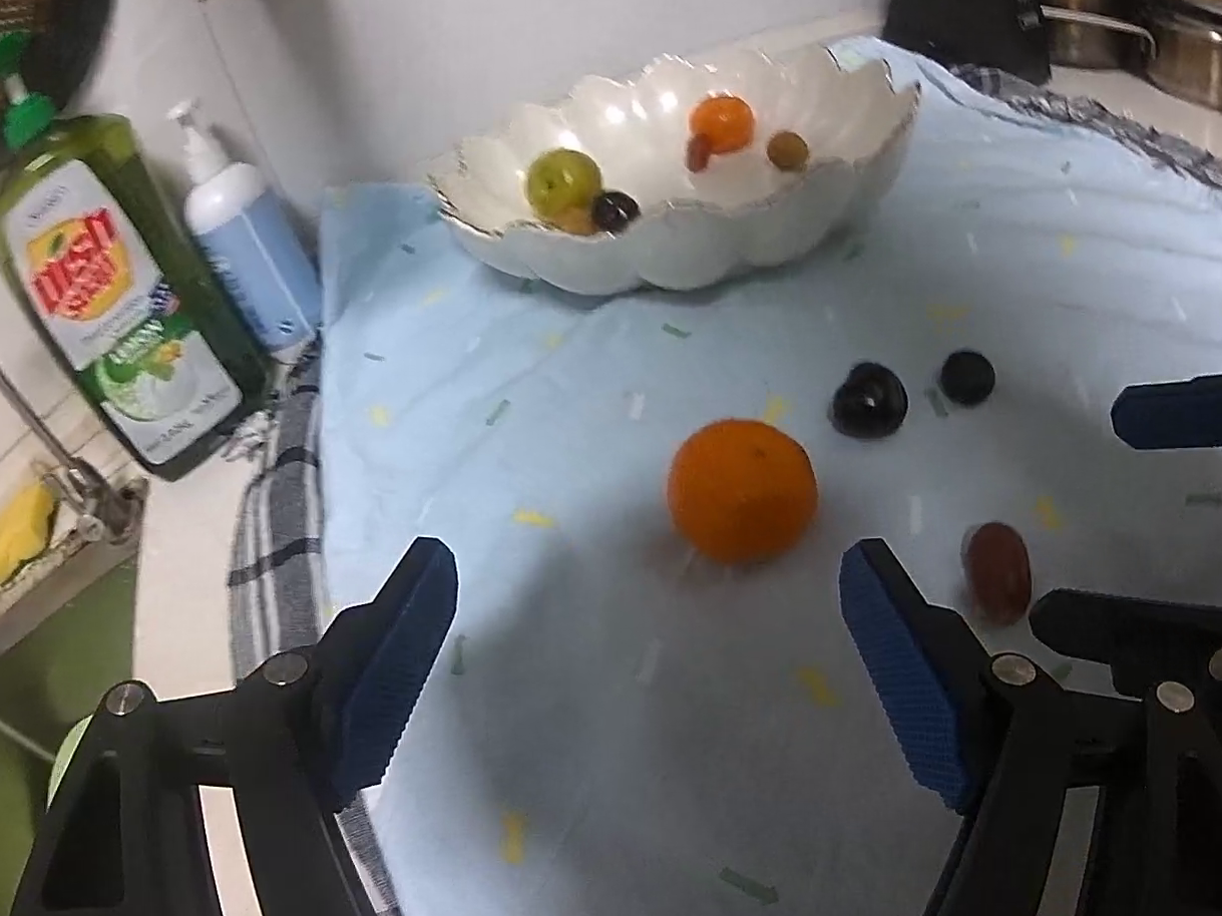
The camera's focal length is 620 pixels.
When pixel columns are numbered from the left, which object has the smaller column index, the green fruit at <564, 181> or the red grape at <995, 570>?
the green fruit
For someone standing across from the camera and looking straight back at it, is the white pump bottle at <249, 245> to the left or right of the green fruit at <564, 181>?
right
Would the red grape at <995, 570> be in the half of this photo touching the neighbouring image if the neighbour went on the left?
no
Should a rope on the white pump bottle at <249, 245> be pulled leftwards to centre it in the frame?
no
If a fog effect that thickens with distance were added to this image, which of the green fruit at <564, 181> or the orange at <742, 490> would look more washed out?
the green fruit
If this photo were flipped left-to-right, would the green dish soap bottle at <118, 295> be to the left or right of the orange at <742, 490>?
right
